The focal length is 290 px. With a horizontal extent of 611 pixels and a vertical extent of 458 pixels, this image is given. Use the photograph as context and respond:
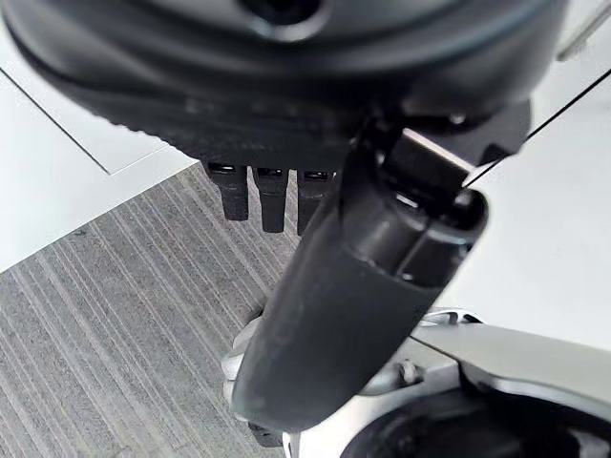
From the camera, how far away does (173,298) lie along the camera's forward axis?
62.0cm

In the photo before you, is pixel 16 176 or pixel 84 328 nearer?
pixel 16 176

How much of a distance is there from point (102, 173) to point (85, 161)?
46 millimetres

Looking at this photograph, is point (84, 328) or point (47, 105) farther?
point (84, 328)

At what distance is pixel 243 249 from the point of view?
662 millimetres

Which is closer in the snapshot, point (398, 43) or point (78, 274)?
point (398, 43)

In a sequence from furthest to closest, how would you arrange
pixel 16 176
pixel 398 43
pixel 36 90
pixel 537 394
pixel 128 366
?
pixel 128 366
pixel 16 176
pixel 36 90
pixel 537 394
pixel 398 43

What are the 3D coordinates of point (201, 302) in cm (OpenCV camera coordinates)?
(-24.7, 13.4, 62.3)

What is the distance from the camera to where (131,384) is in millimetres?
572

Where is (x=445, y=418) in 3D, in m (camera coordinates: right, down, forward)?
(0.030, 0.042, 0.068)

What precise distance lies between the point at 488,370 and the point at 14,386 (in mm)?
822

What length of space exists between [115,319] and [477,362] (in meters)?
0.707

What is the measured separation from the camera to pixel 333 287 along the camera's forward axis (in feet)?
0.185

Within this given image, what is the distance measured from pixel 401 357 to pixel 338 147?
0.060 metres

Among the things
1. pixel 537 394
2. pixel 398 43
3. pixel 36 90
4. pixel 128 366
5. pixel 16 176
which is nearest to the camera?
pixel 398 43

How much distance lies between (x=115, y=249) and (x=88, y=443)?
37.2 centimetres

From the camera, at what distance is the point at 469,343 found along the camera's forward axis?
85mm

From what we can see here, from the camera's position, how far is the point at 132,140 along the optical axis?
0.533m

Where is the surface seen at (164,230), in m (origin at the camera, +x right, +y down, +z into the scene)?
(-0.343, -0.023, 0.655)

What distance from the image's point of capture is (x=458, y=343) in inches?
3.34

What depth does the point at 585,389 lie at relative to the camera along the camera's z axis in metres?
0.063

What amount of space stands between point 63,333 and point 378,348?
75.4 cm

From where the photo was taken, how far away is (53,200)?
0.531 m
